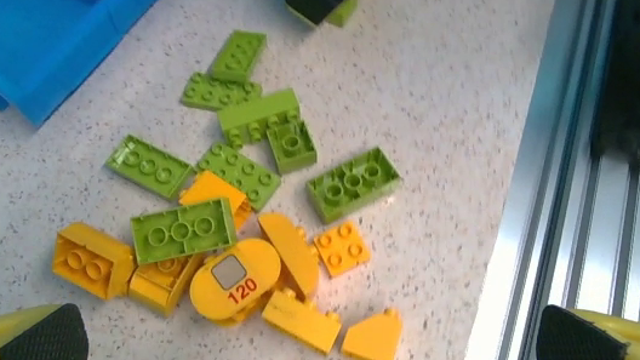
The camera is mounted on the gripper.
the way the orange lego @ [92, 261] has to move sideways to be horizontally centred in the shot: right.
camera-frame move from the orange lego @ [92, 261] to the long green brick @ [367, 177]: 18 cm to the right, 5 cm up and 4 cm forward
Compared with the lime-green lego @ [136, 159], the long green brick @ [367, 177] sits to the right in the photo.
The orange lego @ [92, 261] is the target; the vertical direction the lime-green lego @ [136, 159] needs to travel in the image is down.
